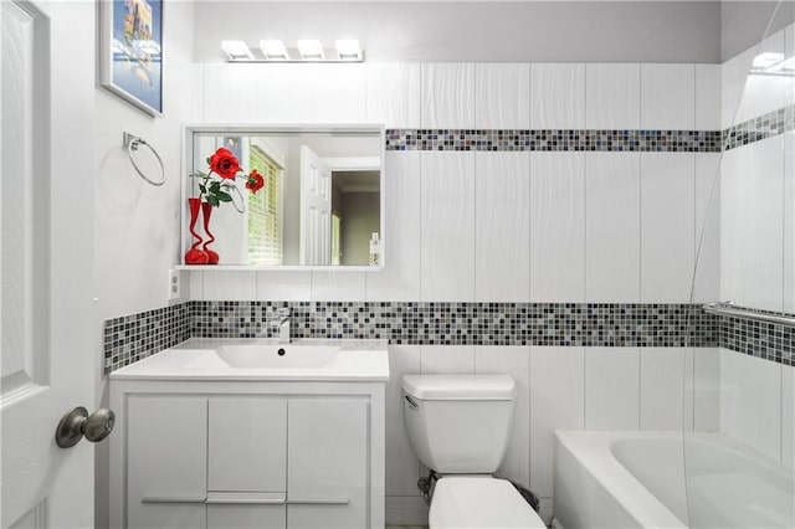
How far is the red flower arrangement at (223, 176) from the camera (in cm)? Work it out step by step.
Opposite edges: (199, 197), (238, 159)
True size ≈ 24.0 cm
Size in pixels = √((238 - 199)² + (197 - 159)²) = 54 px
Focal length ≈ 470 px
Distance from the camera = focal length · true size / size in pixels = 470 · 24.0 / 54 = 208.9 cm
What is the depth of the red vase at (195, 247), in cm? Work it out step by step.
Opposite edges: (196, 197), (196, 265)
True size ≈ 30.1 cm
Size in pixels = 265 - 197 = 68 px
Distance from the camera = focal length · true size / size in pixels = 470 · 30.1 / 68 = 208.0 cm
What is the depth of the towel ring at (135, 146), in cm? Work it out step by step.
Opposite edges: (124, 131), (162, 185)
True size ≈ 23.6 cm
Size in pixels = √((162 - 124)² + (185 - 131)²) = 66 px
Distance from the camera = focal length · true size / size in pixels = 470 · 23.6 / 66 = 168.1 cm
